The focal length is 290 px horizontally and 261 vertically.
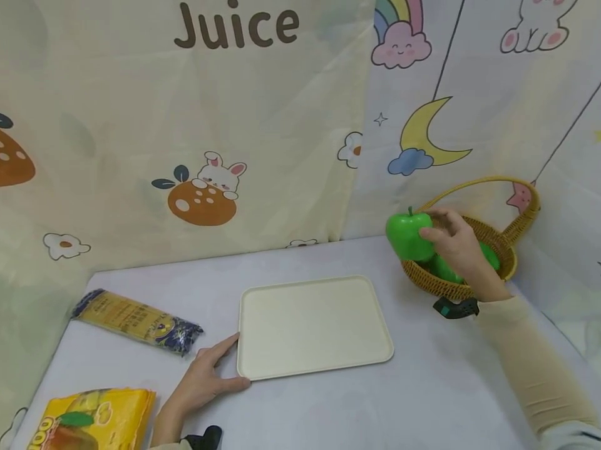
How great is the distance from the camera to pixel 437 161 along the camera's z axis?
63.5 centimetres

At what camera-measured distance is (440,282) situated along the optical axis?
1.986 feet

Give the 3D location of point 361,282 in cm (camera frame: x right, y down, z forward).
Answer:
(14.5, 15.0, 68.1)

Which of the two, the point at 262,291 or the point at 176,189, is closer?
the point at 176,189

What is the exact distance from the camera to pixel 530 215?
582 millimetres

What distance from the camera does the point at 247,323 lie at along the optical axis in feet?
2.030

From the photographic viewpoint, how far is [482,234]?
0.722m

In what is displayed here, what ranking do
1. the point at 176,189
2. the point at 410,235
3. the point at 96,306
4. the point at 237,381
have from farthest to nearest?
the point at 96,306 → the point at 176,189 → the point at 237,381 → the point at 410,235

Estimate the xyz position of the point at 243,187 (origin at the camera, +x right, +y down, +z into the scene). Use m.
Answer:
(-0.110, -0.080, 0.574)

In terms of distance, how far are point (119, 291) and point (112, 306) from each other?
0.073 meters

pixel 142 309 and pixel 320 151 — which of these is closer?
pixel 320 151

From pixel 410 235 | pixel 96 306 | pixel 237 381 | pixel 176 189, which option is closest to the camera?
pixel 410 235

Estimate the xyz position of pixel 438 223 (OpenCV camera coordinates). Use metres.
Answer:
(0.237, -0.003, 0.487)

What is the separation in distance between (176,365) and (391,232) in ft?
1.604

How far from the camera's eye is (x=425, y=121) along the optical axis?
1.832 ft

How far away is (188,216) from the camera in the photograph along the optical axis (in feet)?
2.061

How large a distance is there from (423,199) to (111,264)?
774mm

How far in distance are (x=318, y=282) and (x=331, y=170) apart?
0.956 feet

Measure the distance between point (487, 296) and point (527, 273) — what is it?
0.964ft

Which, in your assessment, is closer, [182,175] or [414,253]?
[414,253]

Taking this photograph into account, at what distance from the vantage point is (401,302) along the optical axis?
0.640 metres

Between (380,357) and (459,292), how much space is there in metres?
0.223

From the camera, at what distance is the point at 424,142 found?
596 millimetres
